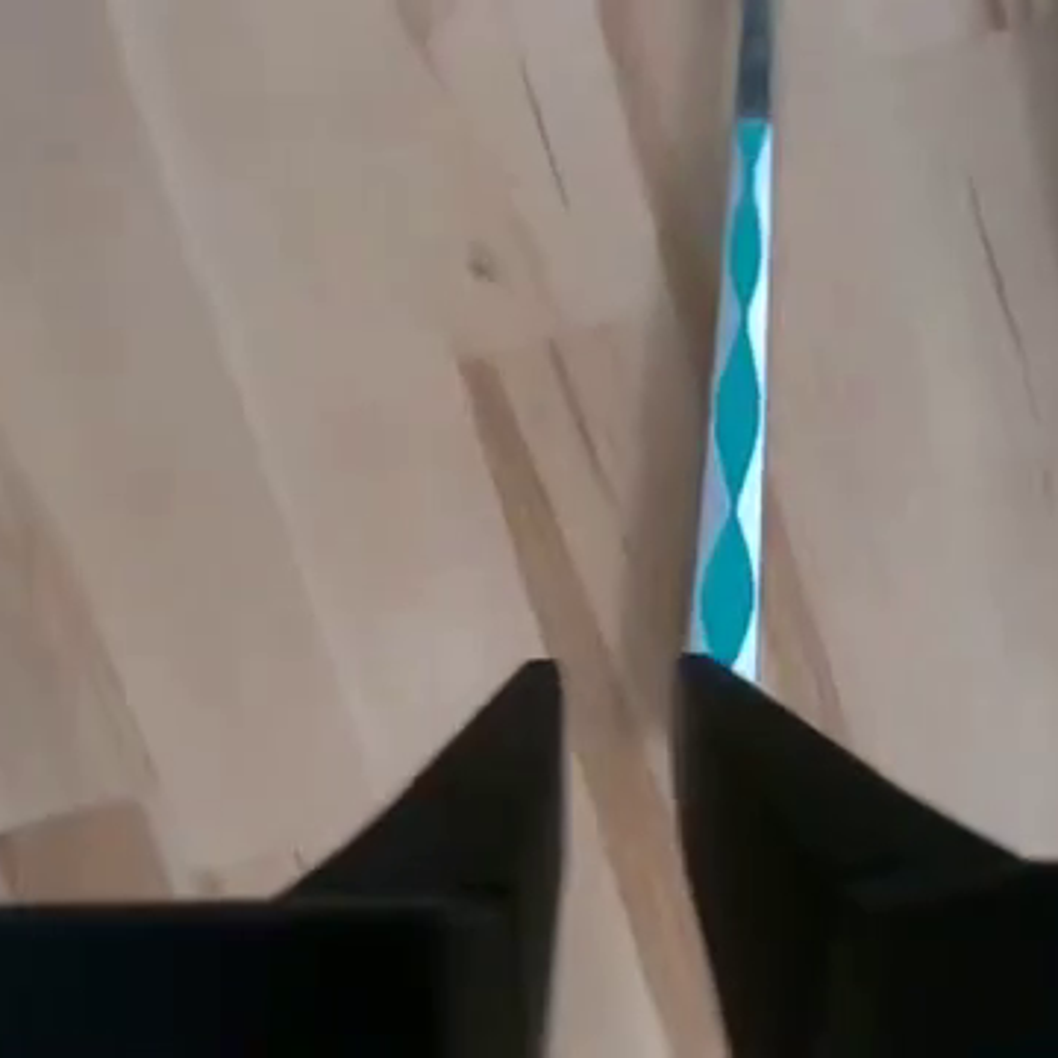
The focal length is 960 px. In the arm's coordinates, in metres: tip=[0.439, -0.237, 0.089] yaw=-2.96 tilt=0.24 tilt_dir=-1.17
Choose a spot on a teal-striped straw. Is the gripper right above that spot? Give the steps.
Teal-striped straw: at (727, 577)
Going straight down, the gripper lands at: (598, 569)
Error right in the image ≈ 0.024 m
Error up in the image ≈ 0.000 m
Image right, in the arm's axes = (cos(yaw), sin(yaw)) = (cos(-2.96), sin(-2.96)) = (-0.984, -0.181)
Image up, in the arm's axes = (-sin(yaw), cos(yaw)) = (0.181, -0.984)
Move = error right × image right + error up × image up = 0.024 × (-0.984, -0.181) + 0.000 × (0.181, -0.984) = (-0.024, -0.004) m
New position = tip + move = (0.439, -0.237) + (-0.024, -0.004) = (0.415, -0.241) m
Length of the move = √((-0.024)² + (-0.004)²) = 0.024 m
Lined up (within 0.02 m)? 0.024 ≥ 0.02, so no
